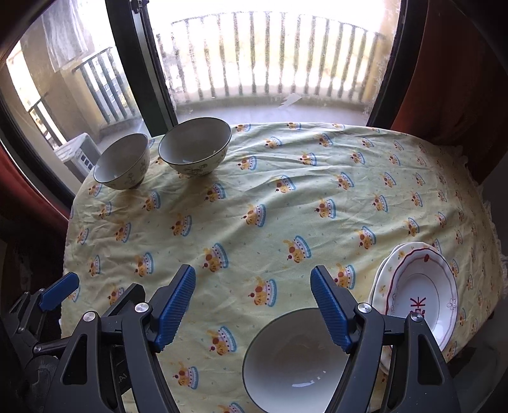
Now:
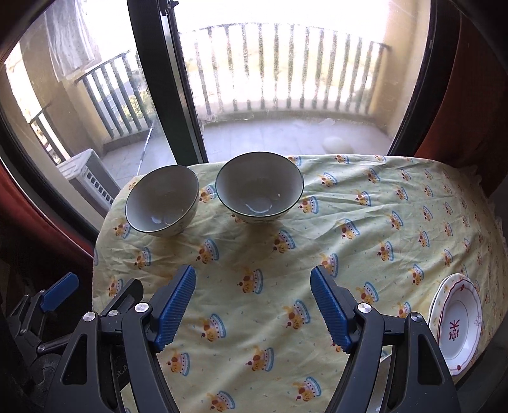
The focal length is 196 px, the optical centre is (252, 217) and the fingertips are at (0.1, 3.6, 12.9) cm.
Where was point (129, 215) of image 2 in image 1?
[97, 173]
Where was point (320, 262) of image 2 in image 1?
[247, 211]
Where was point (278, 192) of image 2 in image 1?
[214, 149]
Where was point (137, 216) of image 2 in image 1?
[102, 174]
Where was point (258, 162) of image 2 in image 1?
[199, 126]
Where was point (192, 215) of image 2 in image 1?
[142, 169]
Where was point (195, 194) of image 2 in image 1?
[145, 153]
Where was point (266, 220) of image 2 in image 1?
[193, 168]
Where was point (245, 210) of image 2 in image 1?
[179, 162]
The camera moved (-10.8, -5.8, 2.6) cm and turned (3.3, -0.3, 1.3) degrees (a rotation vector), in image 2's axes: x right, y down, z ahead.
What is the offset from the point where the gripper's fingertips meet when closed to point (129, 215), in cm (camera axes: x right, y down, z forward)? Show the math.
In image 1: (97, 173)
Lens distortion: too large to triangulate
Depth by eye ~ 25.6 cm
Right of the camera ~ -18.7 cm
Down from the camera ~ -0.3 cm
Offset = (right, down, depth) - fingertips = (-18.7, -0.3, 25.6) - (0.1, 3.6, 12.9) = (-18.8, -3.9, 12.7) cm
If I closed now, would that point be between the fingertips? no
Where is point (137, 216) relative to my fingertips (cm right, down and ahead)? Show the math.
In image 1: (102, 174)
Lens distortion: too large to triangulate
Depth by eye ~ 26.8 cm
Right of the camera ~ -17.9 cm
Down from the camera ~ -0.2 cm
Offset = (right, down, depth) - fingertips = (-17.9, -0.2, 26.8) - (0.1, 3.6, 12.9) = (-18.0, -3.8, 13.9) cm
If I closed now, would that point be between the fingertips? no
